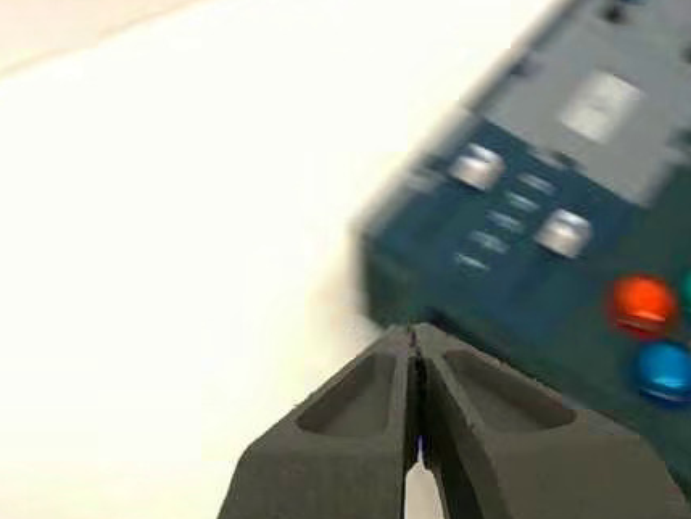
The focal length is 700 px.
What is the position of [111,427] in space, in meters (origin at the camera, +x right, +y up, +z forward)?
(-0.118, -0.085, 0.360)

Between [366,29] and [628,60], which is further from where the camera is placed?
[366,29]

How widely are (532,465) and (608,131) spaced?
1.119 feet

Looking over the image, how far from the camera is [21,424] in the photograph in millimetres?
364

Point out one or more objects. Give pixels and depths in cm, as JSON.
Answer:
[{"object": "numbers", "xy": [509, 221], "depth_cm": 35.7}]

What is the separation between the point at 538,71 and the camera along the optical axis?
0.406 meters

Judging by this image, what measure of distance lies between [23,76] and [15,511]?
0.994 feet

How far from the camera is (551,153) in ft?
1.235

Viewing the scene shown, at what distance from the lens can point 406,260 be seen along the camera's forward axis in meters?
0.348

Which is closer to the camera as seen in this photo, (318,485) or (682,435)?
(318,485)

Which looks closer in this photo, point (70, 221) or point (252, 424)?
point (252, 424)

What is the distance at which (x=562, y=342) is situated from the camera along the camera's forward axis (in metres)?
0.324

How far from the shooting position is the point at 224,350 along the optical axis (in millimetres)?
376

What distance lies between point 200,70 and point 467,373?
0.421 m

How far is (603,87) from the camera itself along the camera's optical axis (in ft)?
1.305

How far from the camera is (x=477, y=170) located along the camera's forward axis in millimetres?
370

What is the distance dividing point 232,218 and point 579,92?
0.215 meters

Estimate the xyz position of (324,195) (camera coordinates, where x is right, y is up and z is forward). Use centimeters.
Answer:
(-1.2, 3.9, 42.3)
